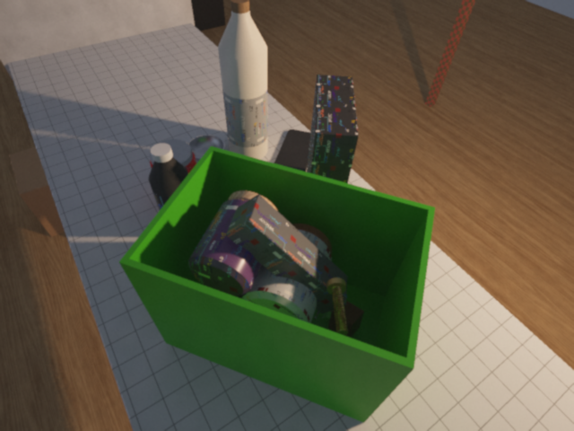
Say which is more distant from the camera: point <540, 191> or the bottle near <244, 83>. -> point <540, 191>
what is distance of the box near <283, 249> to the camera
A rough figure will do. Write numbers in words. -> forty-one centimetres
What's the distance from my viewpoint to the bolt near <337, 291>? A rough figure will do. Write numbers in words. -> forty-two centimetres
